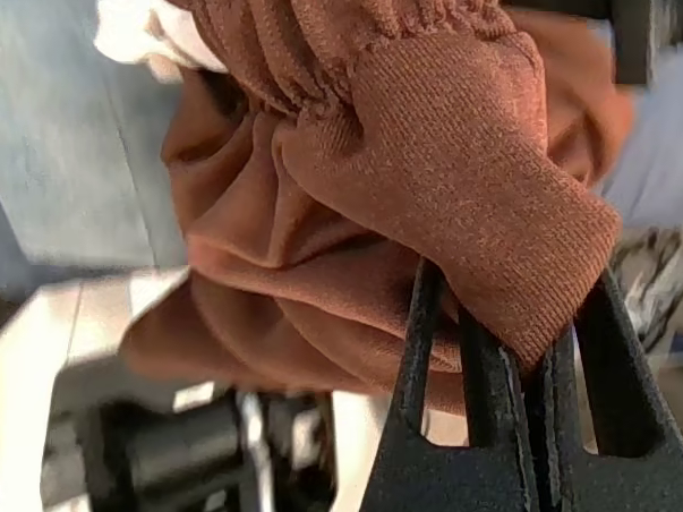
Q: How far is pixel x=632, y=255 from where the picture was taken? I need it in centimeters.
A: 138.4cm
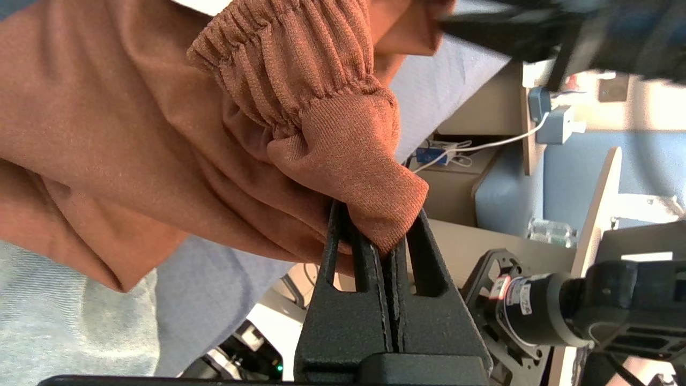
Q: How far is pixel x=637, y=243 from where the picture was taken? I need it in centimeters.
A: 78.5cm
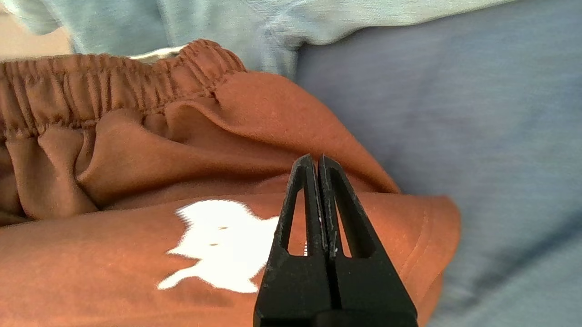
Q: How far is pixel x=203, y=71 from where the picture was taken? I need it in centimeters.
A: 17.7cm
